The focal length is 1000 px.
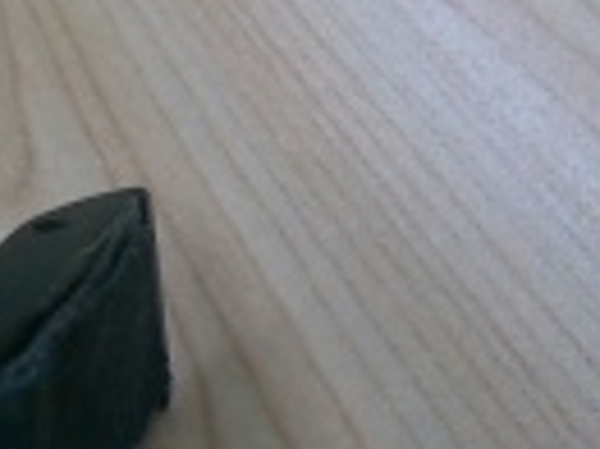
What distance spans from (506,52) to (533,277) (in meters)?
0.030

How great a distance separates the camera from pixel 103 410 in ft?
0.253

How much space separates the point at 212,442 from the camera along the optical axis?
0.339 feet

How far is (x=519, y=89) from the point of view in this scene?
0.116m

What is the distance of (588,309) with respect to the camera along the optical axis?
0.339 ft

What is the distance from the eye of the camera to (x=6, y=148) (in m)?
0.122

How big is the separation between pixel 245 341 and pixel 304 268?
0.033 ft

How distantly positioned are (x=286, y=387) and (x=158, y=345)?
0.53 inches

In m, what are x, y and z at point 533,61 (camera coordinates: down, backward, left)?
(-0.020, -0.118, -0.028)

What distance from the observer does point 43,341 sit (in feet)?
0.221

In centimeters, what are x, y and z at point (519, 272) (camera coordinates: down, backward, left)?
(0.5, -10.6, -2.4)

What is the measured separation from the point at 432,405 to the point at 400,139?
3.1 cm

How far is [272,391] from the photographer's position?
0.105m

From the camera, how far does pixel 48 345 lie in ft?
0.220

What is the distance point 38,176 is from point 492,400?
0.057 meters

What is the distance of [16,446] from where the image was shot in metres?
0.064

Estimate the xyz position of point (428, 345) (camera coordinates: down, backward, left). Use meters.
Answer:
(0.013, -0.104, -0.014)

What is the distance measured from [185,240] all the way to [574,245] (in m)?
0.043
